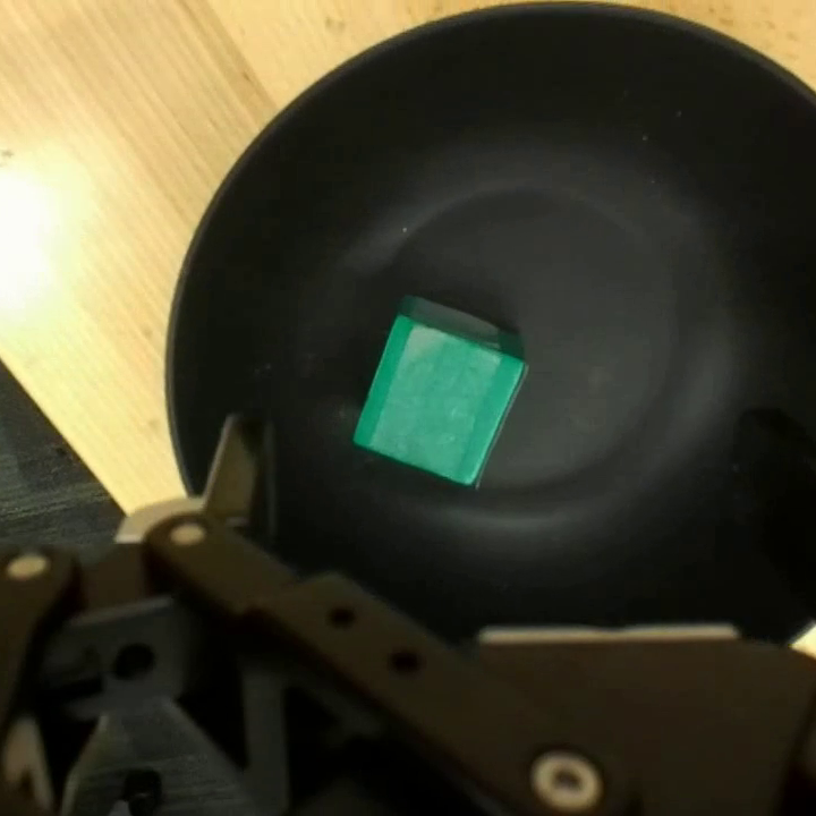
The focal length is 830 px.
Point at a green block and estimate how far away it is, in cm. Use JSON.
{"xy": [448, 375], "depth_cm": 23.2}
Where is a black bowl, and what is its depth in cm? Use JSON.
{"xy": [559, 168], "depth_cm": 23.4}
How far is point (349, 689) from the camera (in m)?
0.081
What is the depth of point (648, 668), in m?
0.090
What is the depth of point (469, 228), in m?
0.244
